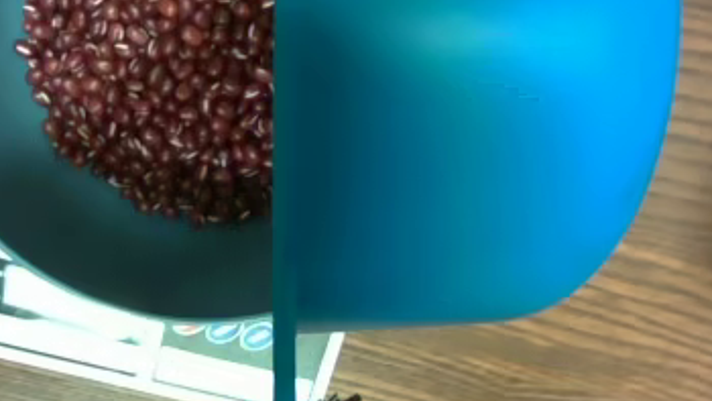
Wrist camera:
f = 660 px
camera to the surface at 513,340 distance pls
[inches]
12.2
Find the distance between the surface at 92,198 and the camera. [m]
0.214
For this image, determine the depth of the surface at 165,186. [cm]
22.4
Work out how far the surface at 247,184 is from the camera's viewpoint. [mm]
229
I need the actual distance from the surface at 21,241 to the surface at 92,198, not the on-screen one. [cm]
3.9
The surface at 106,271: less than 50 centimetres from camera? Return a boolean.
True
